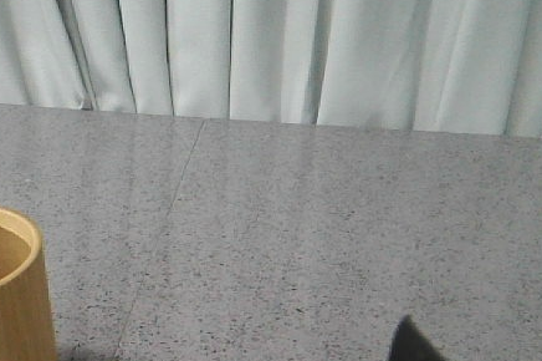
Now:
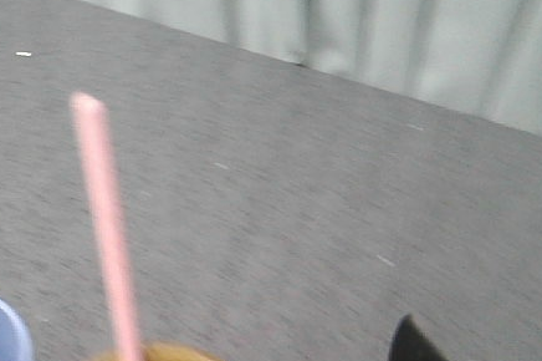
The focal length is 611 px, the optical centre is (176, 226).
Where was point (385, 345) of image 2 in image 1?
[164, 258]
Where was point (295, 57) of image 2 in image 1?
[80, 104]
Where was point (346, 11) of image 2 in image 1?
[107, 59]
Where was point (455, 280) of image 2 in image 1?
[212, 213]
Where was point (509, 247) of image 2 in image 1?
[249, 187]
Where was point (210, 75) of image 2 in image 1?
[13, 126]
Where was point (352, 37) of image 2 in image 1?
[118, 79]
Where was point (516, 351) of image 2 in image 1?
[257, 242]
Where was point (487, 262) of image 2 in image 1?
[235, 198]
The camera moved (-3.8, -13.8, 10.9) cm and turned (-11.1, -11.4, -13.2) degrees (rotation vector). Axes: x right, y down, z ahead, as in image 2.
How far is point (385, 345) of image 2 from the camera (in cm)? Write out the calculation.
Match in image 1: (164, 258)
Lens distortion: small
With the camera's turn undone = (164, 258) rotated by (11.1, 11.4, 13.2) degrees = (293, 150)
Shift in y = 150 - 345 = -195 px
Pixels from centre = 150 - 226 = -76 px
Depth = (focal length × move down - pixels from centre × move ahead) / shift = (611 × (-13.8) - (-76) × 10.9) / (-195) = (-8431.8 - (-828.4)) / (-195) = -7603.4 / (-195) = 39.0 cm
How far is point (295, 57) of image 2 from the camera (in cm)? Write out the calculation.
Match in image 1: (80, 104)
Lens distortion: small
With the camera's turn undone = (80, 104) rotated by (11.1, 11.4, 13.2) degrees = (246, -30)
Shift in y = -30 - 57 = -87 px
Pixels from centre = -30 - 226 = -256 px
Depth = (focal length × move down - pixels from centre × move ahead) / shift = (611 × (-13.8) - (-256) × 10.9) / (-87) = (-8431.8 - (-2790.4)) / (-87) = -5641.4 / (-87) = 64.8 cm
